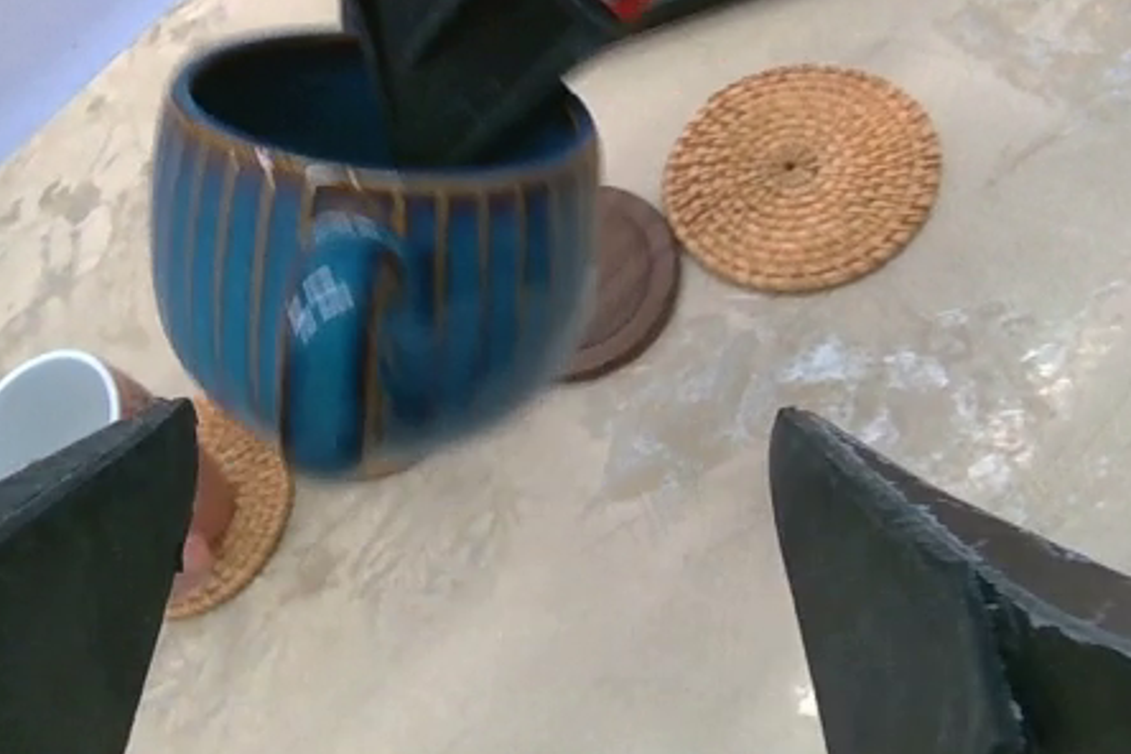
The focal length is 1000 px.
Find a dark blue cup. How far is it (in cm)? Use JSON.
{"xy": [370, 306], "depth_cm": 14.8}
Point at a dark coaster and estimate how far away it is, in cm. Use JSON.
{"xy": [635, 301], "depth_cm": 38.9}
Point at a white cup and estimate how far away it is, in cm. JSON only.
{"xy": [57, 398], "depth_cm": 36.9}
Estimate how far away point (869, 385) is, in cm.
34.8
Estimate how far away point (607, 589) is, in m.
0.34
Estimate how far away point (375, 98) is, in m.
0.22
